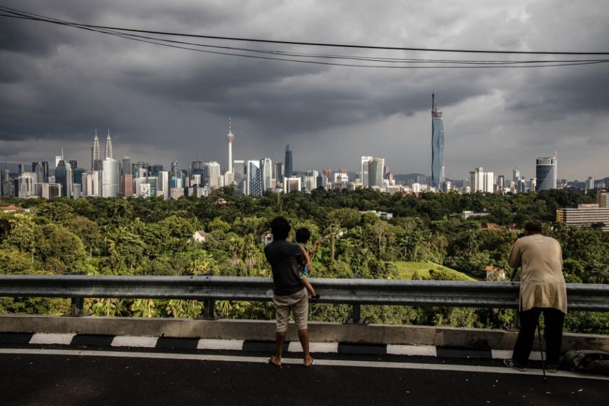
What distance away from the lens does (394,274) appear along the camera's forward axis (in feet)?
151

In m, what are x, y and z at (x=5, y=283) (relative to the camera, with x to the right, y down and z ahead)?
(-3.88, 1.05, 6.08)

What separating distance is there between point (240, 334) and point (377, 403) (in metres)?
2.15

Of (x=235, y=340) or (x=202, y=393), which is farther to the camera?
(x=235, y=340)

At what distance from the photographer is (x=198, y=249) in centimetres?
5469

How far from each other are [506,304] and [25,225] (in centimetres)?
4694

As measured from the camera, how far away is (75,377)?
184 inches

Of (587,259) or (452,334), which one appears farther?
(587,259)

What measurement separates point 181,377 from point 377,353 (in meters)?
2.18

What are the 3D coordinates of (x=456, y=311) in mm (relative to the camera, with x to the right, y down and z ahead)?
(8629, 6138, 26641)

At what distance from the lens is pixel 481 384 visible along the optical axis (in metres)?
4.57

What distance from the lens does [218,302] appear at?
2280 cm

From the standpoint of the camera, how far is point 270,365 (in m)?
5.01

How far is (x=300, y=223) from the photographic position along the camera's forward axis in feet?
236

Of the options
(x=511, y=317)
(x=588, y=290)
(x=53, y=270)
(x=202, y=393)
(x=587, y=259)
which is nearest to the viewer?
(x=202, y=393)

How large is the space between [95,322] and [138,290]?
72cm

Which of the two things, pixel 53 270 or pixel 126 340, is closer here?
pixel 126 340

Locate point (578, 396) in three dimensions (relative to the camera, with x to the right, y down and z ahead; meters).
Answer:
(2.51, 1.77, 4.29)

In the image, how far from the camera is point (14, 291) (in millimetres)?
6094

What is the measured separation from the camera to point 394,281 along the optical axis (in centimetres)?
550

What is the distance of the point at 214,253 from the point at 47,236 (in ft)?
57.9

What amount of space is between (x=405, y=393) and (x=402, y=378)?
1.08ft

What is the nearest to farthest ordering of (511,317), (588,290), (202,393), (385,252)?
(202,393)
(588,290)
(511,317)
(385,252)
